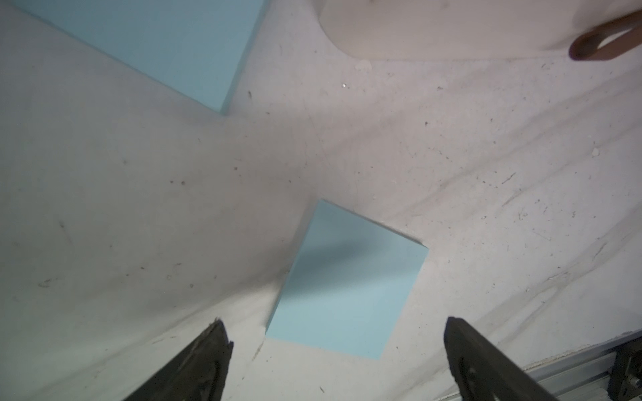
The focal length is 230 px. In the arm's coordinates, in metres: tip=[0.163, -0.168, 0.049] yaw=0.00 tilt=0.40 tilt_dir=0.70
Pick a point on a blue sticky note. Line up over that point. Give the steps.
Blue sticky note: pixel (355, 269)
Going straight down, the gripper lands at: (312, 282)
Offset right in the image ≈ 0.026 m
Offset up in the image ≈ 0.003 m
Image right, in the arm's axes = (cos(yaw), sin(yaw)) = (cos(0.00), sin(0.00)) = (1.000, 0.000)
Image up, in the arm's axes = (-sin(yaw), cos(yaw)) = (0.000, 1.000)
Move = offset right × image right + offset up × image up = 0.026 × (1.000, 0.000) + 0.003 × (0.000, 1.000) = (0.026, 0.003) m
New position = tip + move = (0.163, -0.168) + (0.026, 0.003) = (0.189, -0.165) m
Distance to move = √(0.026² + 0.003²) = 0.026 m
Lined up to begin with (within 0.02 m)? 0.026 ≥ 0.02, so no
